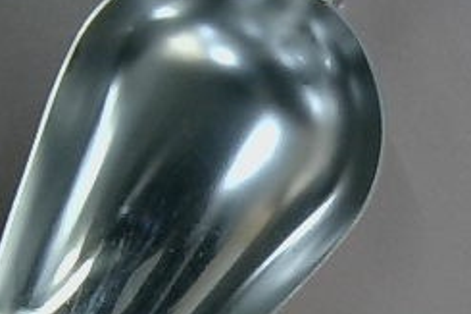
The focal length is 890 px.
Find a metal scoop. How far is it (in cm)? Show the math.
Location: (202, 164)
Opposite edges: (75, 40), (378, 145)
Apparent size = √((378 − 75)² + (145 − 40)²) = 321 px
True size ≈ 9.3 cm
Depth = focal length × true size ÷ apparent size = 890 × 9.3 ÷ 321 = 25.8 cm
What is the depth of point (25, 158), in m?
0.293
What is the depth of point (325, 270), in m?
0.309
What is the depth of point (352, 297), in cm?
31.1
